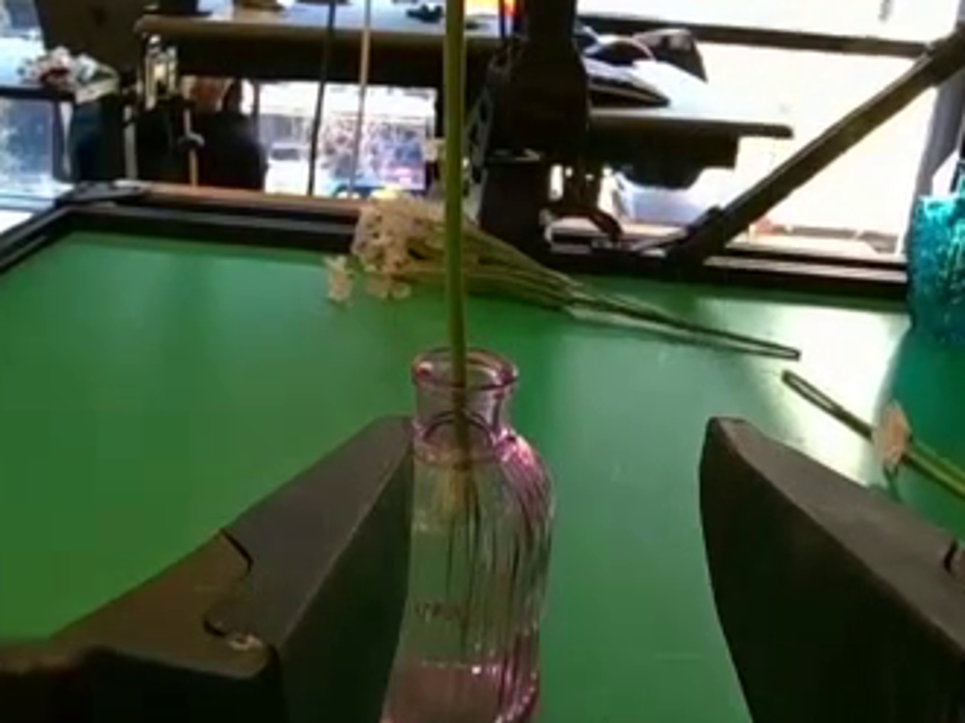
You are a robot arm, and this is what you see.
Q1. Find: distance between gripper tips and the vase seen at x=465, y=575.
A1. 141 mm

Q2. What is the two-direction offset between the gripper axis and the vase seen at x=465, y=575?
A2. left: 14 mm / down: 94 mm

